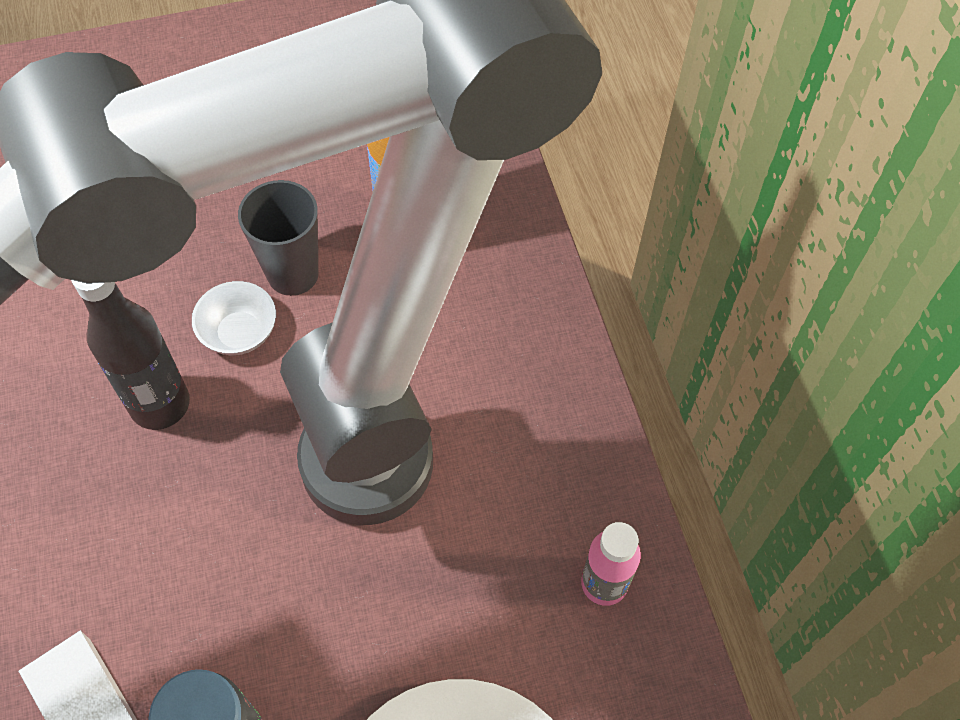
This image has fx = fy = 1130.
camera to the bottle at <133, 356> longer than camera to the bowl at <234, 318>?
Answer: No
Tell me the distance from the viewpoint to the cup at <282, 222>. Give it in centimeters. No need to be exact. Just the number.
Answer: 115
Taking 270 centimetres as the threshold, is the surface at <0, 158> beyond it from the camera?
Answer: No
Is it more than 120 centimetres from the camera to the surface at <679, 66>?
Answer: Yes
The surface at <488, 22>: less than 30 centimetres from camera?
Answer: No
